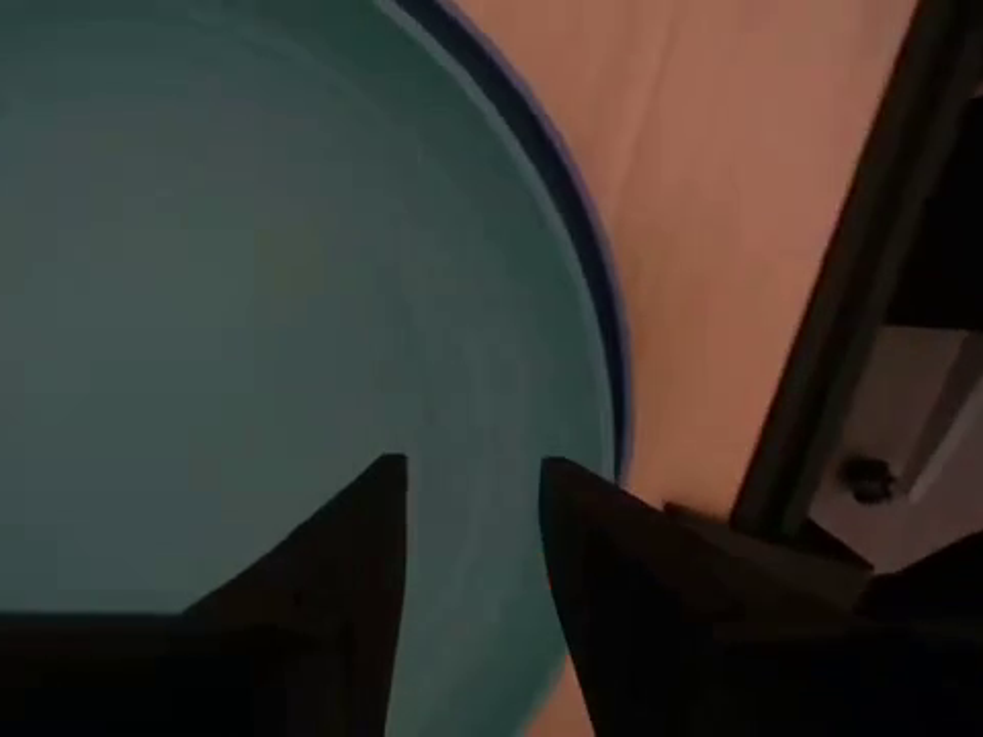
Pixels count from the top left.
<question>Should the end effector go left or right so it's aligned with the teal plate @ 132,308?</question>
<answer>left</answer>
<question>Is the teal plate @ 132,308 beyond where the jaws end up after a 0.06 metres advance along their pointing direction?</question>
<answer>yes</answer>
